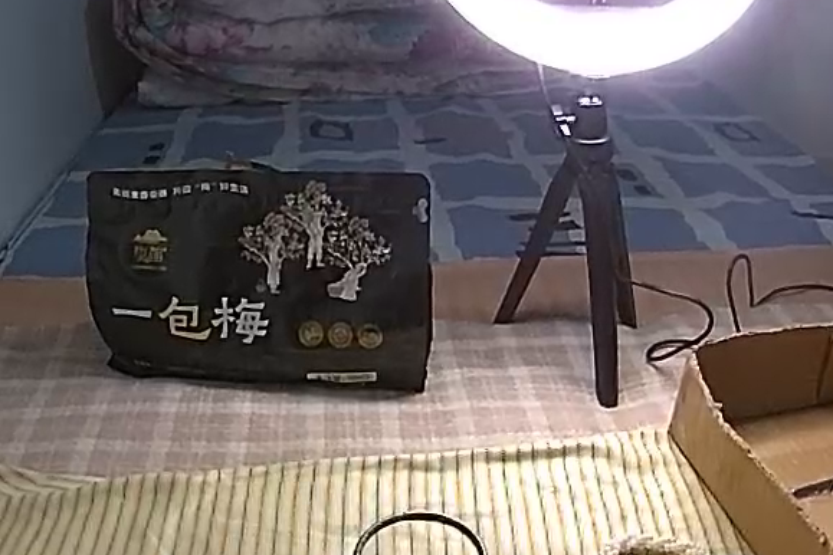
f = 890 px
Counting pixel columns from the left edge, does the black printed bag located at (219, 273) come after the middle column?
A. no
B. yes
A
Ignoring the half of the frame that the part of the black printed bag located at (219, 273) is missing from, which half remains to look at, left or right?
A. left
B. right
A
